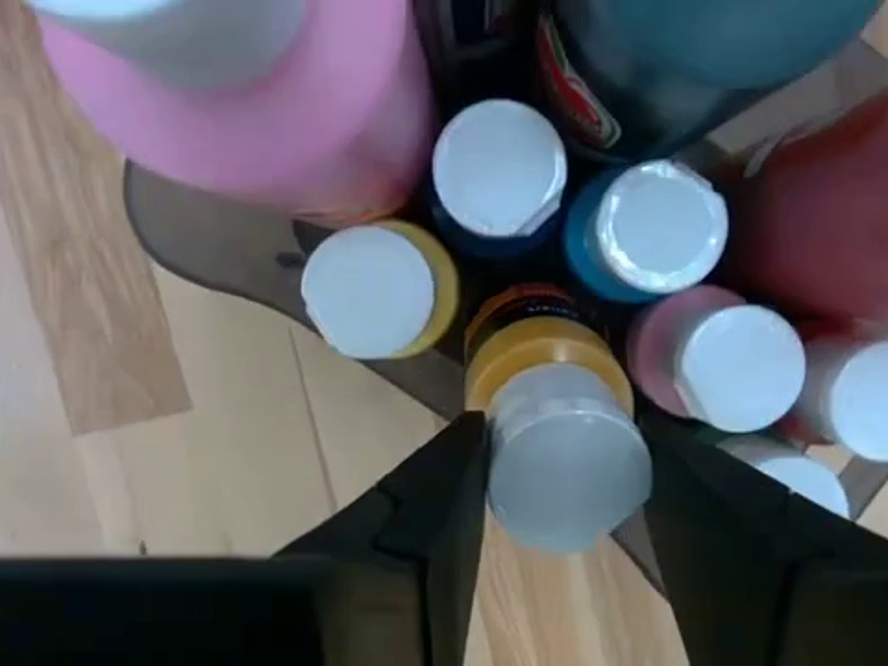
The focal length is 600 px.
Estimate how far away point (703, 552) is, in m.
0.077
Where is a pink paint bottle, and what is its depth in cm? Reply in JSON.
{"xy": [259, 98], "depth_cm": 7.9}
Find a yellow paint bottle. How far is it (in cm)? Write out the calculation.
Location: (380, 287)
Edge pixels: (302, 289), (457, 289)
Span in the image = 457 - 302 = 155 px
Actual span ≈ 3.3 cm
Depth = focal length × actual span / span in the image = 600 × 3.3 / 155 = 12.8 cm
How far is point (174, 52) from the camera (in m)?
0.065
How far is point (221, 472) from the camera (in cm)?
22.8
